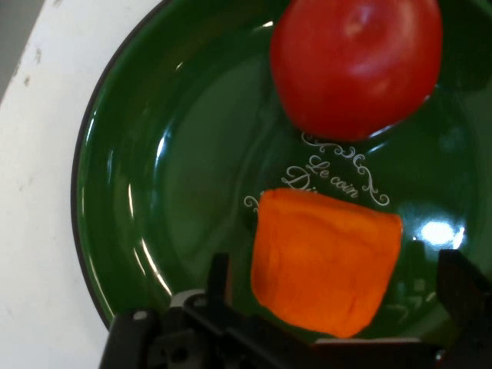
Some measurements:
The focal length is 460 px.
farther item, the tomato vs the green plate ... The green plate.
the orange block aperture needed ... 55 millimeters.
